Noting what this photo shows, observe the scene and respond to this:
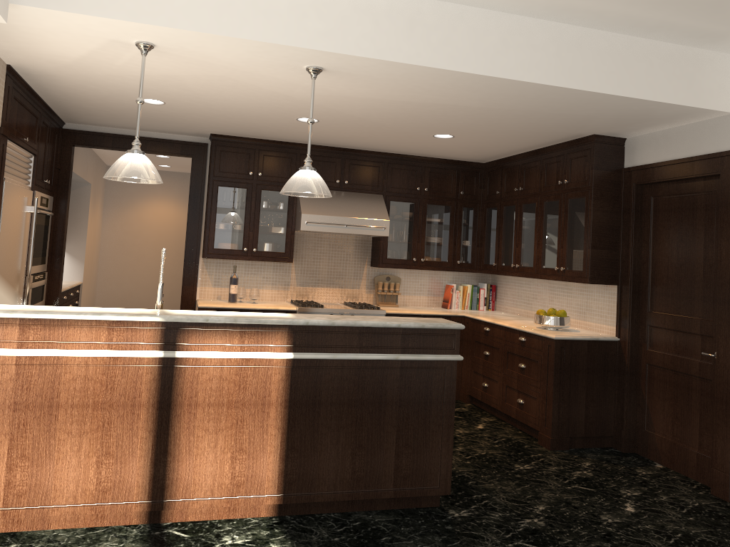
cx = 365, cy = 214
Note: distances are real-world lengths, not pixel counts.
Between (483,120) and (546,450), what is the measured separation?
2.68m

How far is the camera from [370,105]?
4718 mm

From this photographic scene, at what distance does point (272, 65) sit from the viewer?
3.86 meters

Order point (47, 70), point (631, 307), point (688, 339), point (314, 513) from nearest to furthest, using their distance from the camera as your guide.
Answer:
point (314, 513) < point (47, 70) < point (688, 339) < point (631, 307)

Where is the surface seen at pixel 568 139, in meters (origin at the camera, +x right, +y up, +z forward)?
(1.80, 0.66, 5.58)

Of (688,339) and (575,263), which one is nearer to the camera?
(688,339)

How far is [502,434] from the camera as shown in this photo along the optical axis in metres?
5.40

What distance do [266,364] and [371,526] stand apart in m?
1.05

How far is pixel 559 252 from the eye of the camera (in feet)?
18.5

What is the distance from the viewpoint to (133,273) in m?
9.67

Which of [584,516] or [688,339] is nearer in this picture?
[584,516]

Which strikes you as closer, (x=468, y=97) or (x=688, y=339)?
(x=468, y=97)

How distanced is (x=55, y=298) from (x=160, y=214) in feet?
12.4

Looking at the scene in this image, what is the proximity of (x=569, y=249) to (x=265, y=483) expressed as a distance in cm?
335

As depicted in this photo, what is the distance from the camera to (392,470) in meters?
3.60

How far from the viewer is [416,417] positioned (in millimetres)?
3661

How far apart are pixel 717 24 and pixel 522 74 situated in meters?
1.22

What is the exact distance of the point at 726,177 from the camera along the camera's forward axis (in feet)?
14.2

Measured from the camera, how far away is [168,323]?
3.29 metres

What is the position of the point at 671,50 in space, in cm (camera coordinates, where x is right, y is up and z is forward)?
(205, 109, 420)

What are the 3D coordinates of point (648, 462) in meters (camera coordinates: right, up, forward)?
(2.19, -1.92, 4.86)

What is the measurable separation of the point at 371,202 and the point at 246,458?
366cm

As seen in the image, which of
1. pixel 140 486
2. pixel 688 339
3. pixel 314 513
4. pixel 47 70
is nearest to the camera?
pixel 140 486
